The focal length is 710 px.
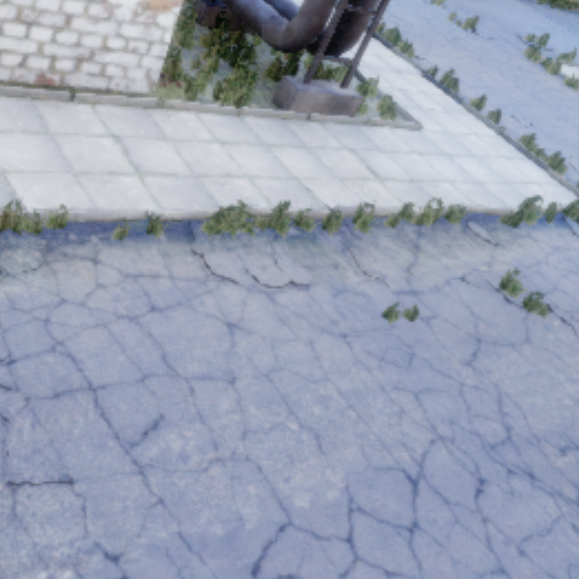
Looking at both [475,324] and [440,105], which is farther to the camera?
[440,105]

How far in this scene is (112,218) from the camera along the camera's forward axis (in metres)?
8.94

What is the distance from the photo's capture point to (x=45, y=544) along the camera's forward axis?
540cm

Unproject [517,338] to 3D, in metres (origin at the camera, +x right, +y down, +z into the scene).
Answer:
(3.26, 0.71, 10.93)

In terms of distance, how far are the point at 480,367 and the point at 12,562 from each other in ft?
21.9

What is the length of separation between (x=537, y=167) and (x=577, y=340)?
705 cm

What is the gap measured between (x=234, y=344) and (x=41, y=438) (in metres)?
2.68

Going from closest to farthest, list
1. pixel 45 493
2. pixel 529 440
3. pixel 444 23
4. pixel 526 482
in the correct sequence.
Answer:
pixel 45 493, pixel 526 482, pixel 529 440, pixel 444 23

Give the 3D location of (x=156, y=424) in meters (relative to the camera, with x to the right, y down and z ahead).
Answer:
(-1.31, 1.31, 6.78)

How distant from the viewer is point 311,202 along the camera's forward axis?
11.6 m

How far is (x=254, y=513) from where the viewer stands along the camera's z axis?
6.50 meters

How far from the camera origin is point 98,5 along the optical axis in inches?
418

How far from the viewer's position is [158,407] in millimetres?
6958

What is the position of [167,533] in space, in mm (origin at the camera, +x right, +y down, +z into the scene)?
(-1057, 2062, 5956)

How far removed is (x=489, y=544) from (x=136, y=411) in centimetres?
378

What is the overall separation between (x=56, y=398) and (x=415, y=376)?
15.1ft

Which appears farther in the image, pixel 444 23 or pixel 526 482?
pixel 444 23

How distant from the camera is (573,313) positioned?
1220 cm

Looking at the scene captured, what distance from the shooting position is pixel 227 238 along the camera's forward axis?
9.73 meters

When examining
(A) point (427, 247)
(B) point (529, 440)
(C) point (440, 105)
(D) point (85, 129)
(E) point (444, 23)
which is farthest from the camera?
(E) point (444, 23)

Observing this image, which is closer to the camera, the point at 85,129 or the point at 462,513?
the point at 462,513

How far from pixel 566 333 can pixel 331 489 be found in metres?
6.05

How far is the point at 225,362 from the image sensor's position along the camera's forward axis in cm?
786
